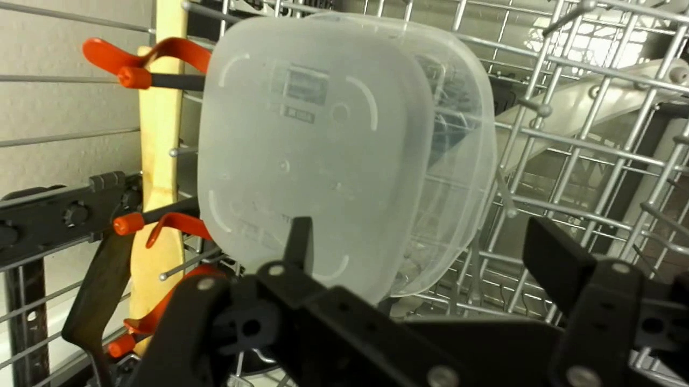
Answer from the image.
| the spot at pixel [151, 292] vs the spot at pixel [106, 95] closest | The spot at pixel [151, 292]. |
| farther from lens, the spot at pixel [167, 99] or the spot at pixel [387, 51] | The spot at pixel [167, 99]. |
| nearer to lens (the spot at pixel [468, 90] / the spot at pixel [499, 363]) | The spot at pixel [499, 363]. |
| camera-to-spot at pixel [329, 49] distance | 0.18 m. |
